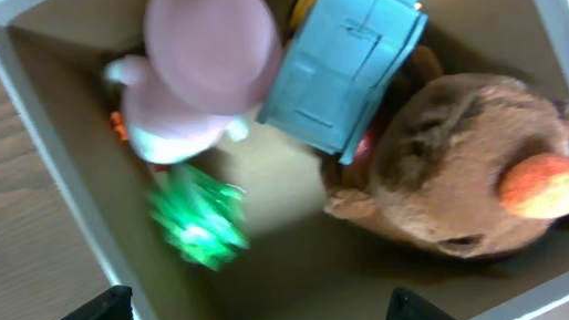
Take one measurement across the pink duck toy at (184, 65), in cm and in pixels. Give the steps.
Actual span ≈ 4.8 cm
Edge pixels: (146, 43), (252, 106)
Span in the image = √((252 − 146)² + (106 − 43)²) = 123 px
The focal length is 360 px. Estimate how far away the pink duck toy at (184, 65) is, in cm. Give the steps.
Distance = focal length × actual span / span in the image = 360 × 4.8 / 123 = 14.0 cm
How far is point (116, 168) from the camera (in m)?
0.174
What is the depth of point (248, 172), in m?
0.226
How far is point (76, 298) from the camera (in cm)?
23.1
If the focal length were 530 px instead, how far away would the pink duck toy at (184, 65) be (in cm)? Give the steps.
Distance = focal length × actual span / span in the image = 530 × 4.8 / 123 = 20.7 cm
